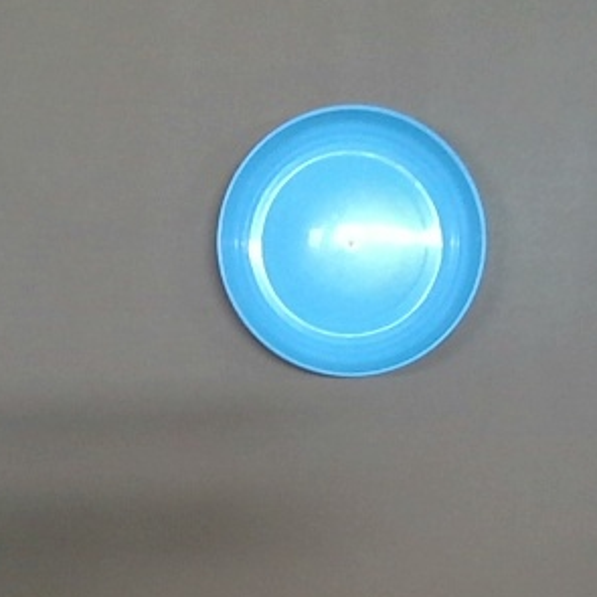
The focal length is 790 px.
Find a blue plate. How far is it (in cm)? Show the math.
Location: (353, 225)
Edges: (351, 106), (351, 375)
Apparent size = 375 - 106 = 269 px
Real size ~ 19.6 cm
Distance = focal length * real size / apparent size = 790 * 19.6 / 269 = 57.6 cm
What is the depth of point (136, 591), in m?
0.629
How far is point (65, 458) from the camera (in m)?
0.619
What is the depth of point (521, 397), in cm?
60.6
